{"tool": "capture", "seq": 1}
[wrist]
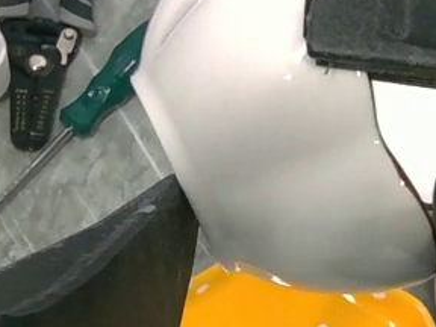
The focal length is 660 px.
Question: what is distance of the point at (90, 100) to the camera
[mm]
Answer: 365 mm

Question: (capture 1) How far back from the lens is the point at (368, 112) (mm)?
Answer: 118 mm

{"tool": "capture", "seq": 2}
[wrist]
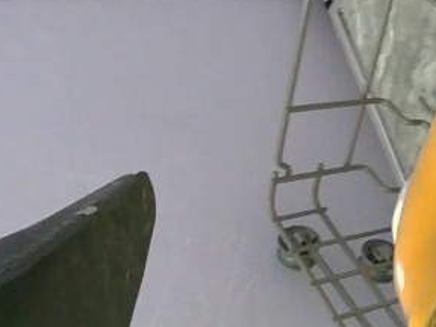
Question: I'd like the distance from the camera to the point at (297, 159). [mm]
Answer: 507 mm

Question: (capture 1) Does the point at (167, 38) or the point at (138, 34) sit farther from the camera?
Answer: the point at (138, 34)

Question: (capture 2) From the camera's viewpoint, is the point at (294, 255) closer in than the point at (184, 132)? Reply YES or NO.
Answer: YES

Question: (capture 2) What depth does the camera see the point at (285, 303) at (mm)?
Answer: 466 mm

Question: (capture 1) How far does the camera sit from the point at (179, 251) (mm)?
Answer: 130 mm

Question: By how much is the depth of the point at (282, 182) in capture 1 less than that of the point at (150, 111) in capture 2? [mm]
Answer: 384 mm

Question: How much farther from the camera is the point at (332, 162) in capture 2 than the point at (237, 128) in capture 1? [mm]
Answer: 370 mm

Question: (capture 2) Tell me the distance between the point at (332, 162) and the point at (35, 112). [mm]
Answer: 216 mm

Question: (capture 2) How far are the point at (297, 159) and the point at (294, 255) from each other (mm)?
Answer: 96 mm

